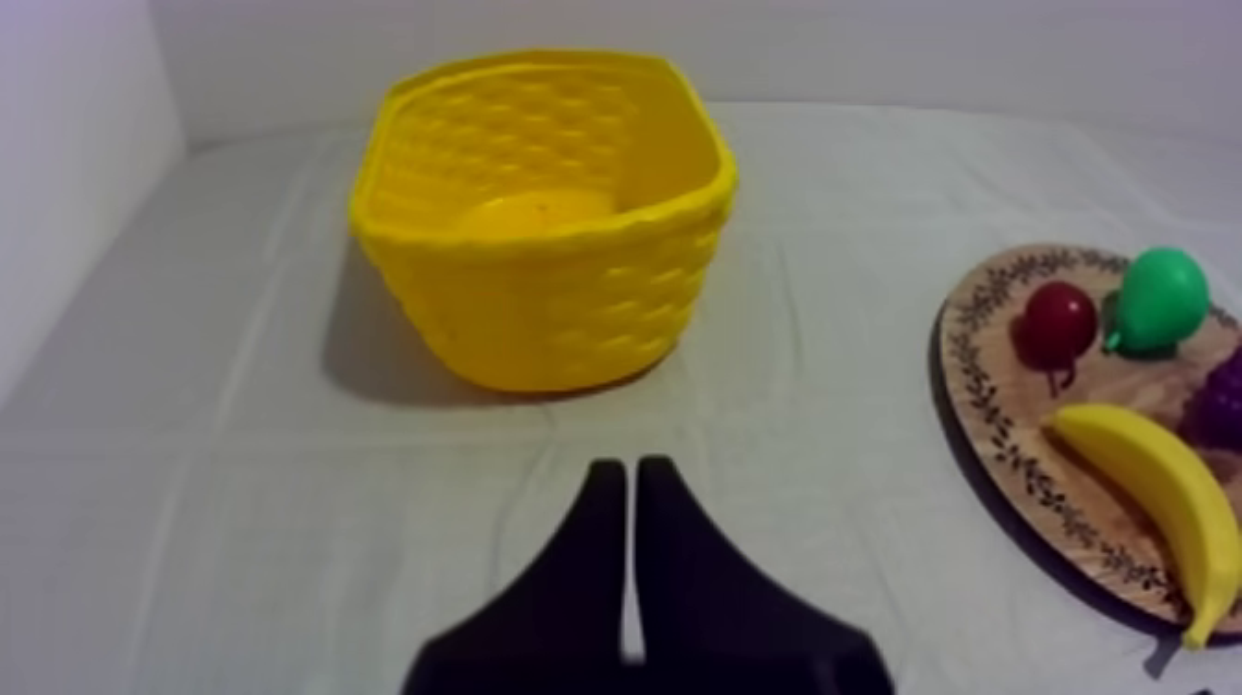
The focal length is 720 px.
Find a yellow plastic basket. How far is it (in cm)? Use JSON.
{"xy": [546, 187], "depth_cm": 51.5}
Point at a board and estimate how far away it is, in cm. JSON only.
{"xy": [1071, 505], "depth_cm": 31.1}
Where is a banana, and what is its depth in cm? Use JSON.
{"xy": [1135, 451], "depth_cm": 30.9}
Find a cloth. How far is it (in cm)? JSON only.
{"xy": [281, 498], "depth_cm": 33.9}
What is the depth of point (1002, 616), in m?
0.276
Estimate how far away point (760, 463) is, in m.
0.356
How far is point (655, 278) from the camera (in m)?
0.339
